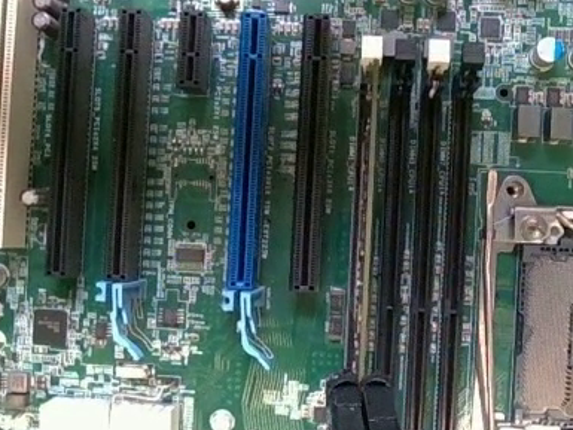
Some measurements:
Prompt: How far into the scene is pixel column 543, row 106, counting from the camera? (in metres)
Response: 0.189m.

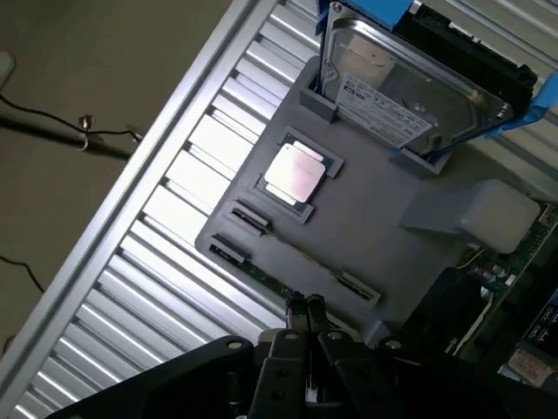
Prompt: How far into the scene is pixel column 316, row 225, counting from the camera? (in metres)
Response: 0.303m.

